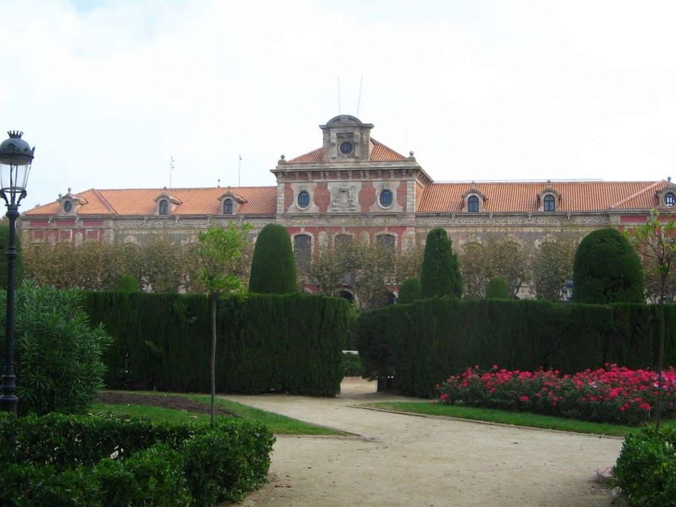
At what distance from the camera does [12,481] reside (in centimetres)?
779

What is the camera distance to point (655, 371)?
19359mm

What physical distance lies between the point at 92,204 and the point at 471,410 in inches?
1873

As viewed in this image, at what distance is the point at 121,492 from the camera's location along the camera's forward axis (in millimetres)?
7328

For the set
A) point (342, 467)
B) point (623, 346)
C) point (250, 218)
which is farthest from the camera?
point (250, 218)

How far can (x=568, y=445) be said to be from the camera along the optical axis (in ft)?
44.5

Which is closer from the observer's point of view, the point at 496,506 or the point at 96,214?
the point at 496,506

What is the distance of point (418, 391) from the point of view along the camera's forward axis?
21516mm

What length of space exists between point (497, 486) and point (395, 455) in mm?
2331

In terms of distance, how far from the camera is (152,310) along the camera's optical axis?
21812 millimetres

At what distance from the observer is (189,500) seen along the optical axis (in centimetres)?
803

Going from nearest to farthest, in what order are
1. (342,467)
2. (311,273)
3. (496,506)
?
(496,506) < (342,467) < (311,273)

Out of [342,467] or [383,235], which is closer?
[342,467]

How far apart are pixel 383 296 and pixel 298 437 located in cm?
3282

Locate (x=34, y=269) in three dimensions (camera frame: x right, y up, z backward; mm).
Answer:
(-16057, -821, -44312)

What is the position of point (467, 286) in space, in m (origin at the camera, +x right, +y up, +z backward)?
(7.00, -1.76, -45.19)

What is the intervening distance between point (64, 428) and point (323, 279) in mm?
37950

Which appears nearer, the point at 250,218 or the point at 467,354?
the point at 467,354

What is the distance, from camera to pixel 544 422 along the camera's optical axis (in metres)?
16.0

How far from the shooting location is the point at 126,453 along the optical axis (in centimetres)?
912

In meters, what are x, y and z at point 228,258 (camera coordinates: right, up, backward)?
(-1.68, -0.08, -12.86)

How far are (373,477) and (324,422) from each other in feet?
18.7

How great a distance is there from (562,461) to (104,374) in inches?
498
